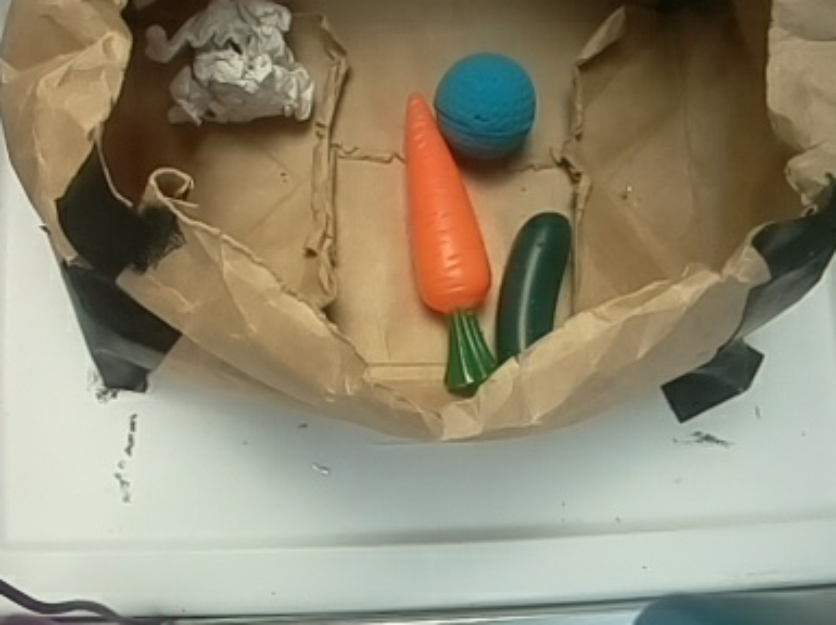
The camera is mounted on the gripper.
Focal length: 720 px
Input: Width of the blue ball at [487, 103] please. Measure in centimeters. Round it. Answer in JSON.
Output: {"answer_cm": 4}
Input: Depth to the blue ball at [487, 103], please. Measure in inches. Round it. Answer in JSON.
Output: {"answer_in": 11}
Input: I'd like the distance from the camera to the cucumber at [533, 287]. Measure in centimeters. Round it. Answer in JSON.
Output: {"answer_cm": 28}
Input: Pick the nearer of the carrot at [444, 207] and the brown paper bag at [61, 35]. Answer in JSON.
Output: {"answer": "brown paper bag"}
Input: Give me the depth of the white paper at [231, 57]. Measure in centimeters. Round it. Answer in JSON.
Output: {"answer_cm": 27}
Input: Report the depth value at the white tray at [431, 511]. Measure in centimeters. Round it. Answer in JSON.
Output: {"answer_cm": 29}
